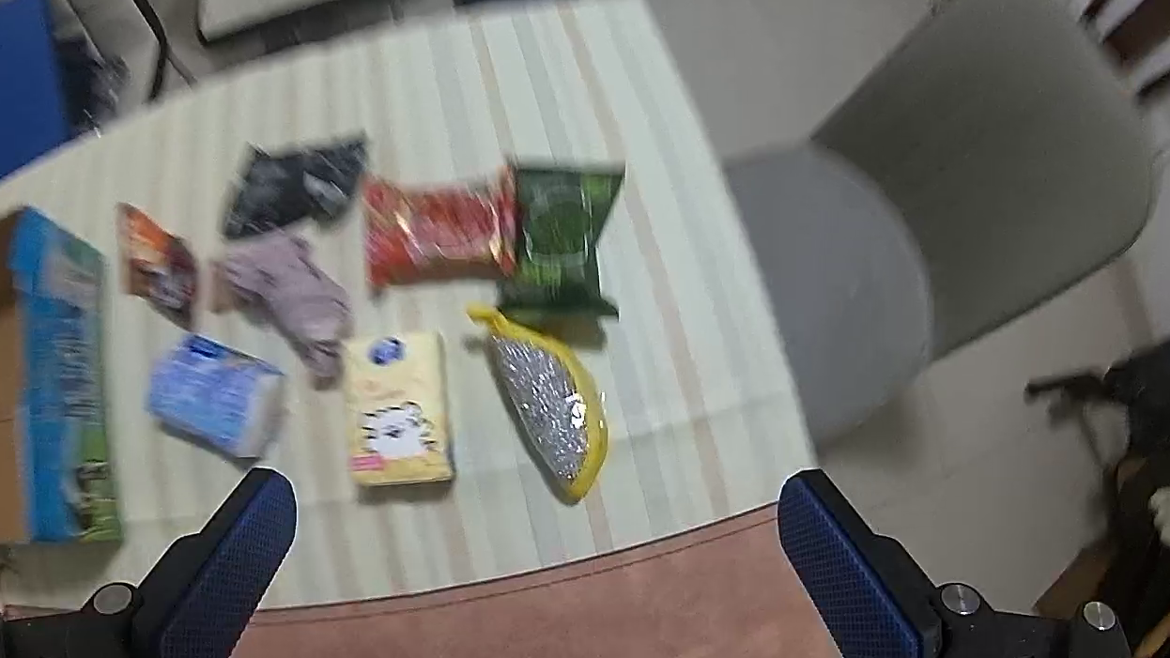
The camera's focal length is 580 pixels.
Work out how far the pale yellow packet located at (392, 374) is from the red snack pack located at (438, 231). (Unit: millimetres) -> 100 mm
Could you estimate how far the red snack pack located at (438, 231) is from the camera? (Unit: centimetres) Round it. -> 38 cm
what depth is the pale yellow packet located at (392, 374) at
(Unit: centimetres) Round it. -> 34 cm
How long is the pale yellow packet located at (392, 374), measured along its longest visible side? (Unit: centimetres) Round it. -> 9 cm
